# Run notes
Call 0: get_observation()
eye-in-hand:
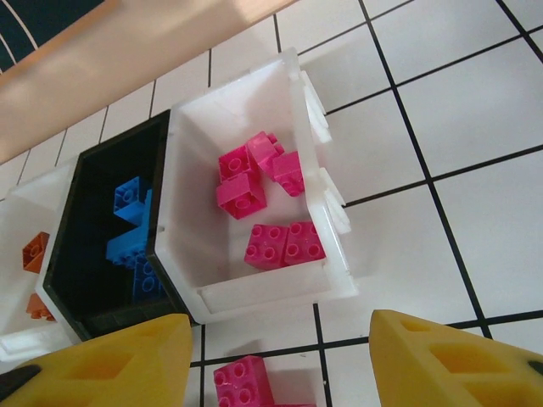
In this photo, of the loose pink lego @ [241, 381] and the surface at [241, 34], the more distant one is the surface at [241, 34].
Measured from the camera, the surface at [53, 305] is 276mm away.
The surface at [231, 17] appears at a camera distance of 437mm.
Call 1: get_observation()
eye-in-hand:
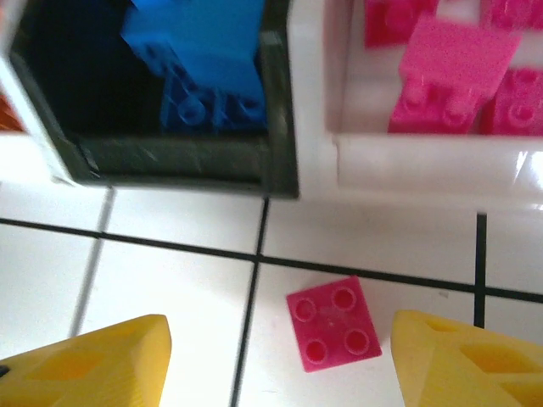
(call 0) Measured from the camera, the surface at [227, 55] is 436mm away.
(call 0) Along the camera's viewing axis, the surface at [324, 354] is 225mm out.
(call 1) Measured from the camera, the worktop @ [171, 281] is 180mm away.
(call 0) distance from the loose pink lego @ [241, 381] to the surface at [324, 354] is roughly 58mm
